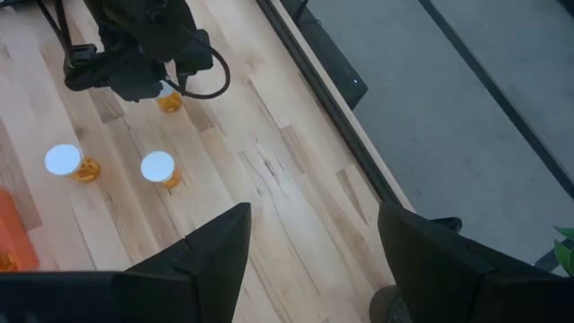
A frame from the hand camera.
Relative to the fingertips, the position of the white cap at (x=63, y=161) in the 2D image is higher.
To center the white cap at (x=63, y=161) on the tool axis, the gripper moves 0.32 meters left and 0.08 meters down.
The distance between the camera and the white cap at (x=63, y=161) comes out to 0.40 meters.
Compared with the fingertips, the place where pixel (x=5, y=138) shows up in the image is higher.
